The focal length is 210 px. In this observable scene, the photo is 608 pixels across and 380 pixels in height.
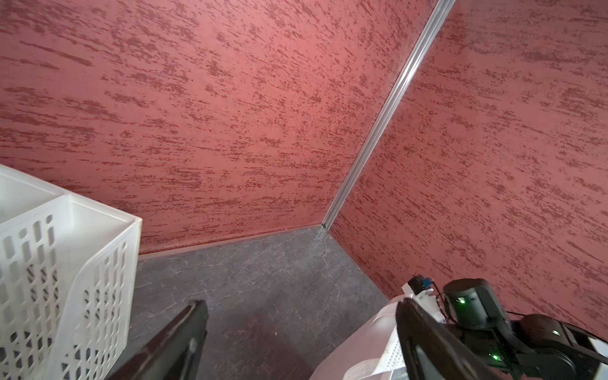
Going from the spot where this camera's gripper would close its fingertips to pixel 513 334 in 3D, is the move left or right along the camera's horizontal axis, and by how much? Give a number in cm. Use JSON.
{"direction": "right", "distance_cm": 32.4}

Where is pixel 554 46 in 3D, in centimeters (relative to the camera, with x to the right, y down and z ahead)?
(63.8, -33.7, 53.8)

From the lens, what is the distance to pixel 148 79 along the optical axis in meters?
0.36

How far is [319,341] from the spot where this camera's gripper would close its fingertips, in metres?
0.53

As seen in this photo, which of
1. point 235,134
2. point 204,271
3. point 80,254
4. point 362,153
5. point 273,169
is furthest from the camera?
point 362,153

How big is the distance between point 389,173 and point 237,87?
2.059ft

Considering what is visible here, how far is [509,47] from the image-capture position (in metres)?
0.59

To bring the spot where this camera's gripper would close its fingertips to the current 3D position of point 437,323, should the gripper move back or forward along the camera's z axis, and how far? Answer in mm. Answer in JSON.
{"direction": "back", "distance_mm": 19}

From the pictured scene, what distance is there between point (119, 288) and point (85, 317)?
4.6cm

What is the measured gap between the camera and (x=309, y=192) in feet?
2.74

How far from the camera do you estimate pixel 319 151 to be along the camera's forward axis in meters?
0.73

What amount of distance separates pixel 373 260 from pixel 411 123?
51.7 centimetres

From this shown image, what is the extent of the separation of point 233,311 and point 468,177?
75.6 cm

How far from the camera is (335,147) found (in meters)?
0.77

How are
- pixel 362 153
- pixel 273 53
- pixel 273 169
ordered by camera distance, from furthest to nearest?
pixel 362 153 → pixel 273 169 → pixel 273 53

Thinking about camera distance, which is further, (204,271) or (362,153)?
(362,153)

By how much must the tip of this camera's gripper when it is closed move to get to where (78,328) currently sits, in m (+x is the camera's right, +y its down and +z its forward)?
(-0.226, 0.082, 0.120)

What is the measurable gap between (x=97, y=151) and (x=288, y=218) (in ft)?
1.93

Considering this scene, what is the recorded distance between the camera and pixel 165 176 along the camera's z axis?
466mm

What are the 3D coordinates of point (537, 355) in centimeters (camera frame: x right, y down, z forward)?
(33.1, 21.9, 29.8)

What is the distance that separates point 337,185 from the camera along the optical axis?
0.93 meters

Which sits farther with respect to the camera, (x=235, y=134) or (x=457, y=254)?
(x=457, y=254)

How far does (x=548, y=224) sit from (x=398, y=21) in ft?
2.14

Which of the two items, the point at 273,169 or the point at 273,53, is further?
the point at 273,169

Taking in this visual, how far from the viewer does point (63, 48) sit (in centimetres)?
28.9

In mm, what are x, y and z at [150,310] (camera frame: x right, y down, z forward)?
(-305, 230, 430)

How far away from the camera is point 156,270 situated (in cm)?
49.9
